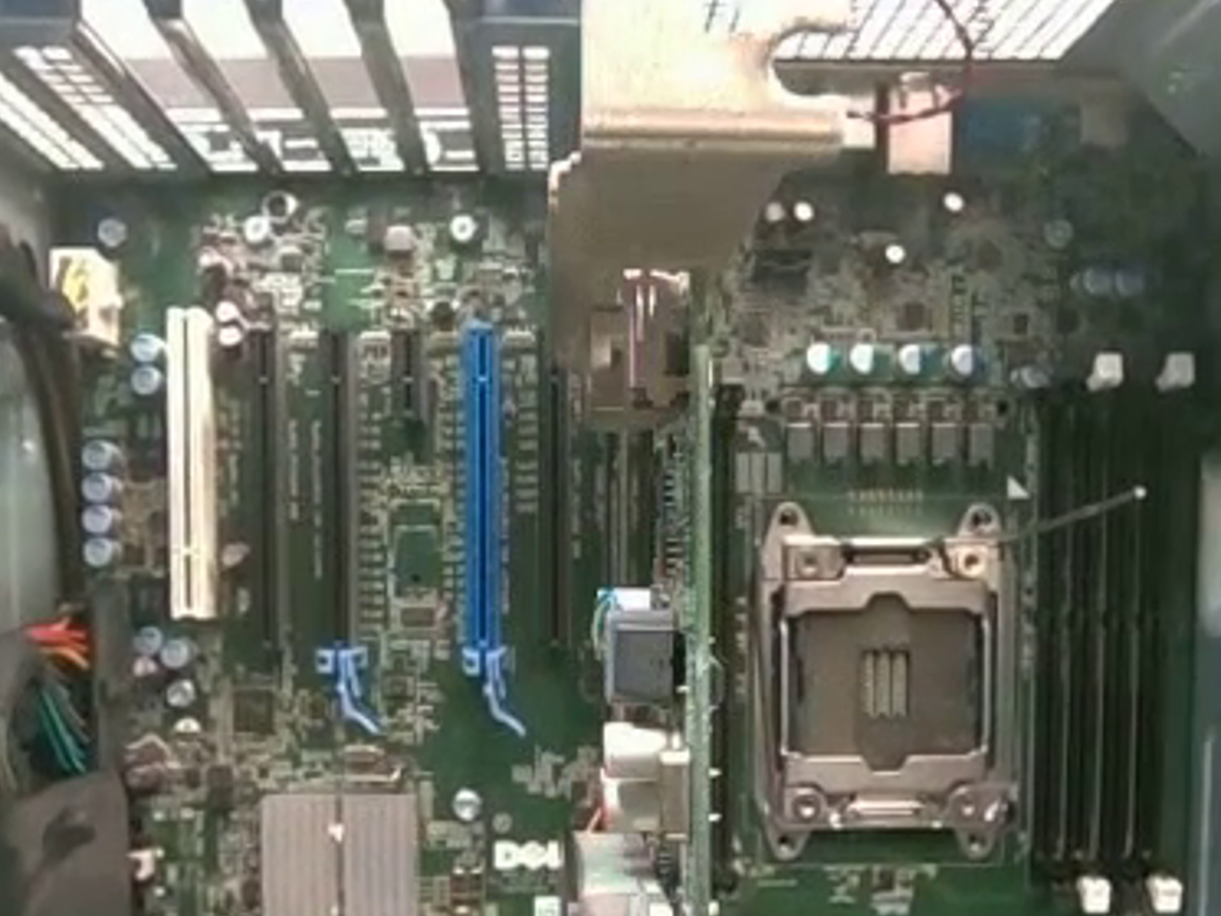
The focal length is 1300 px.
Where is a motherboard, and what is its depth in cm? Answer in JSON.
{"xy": [379, 536], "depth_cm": 37.2}
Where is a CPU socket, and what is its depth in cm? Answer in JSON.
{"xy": [881, 635], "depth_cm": 37.2}
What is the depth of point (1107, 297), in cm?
36.9
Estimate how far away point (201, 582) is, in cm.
36.0
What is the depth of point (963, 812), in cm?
37.4
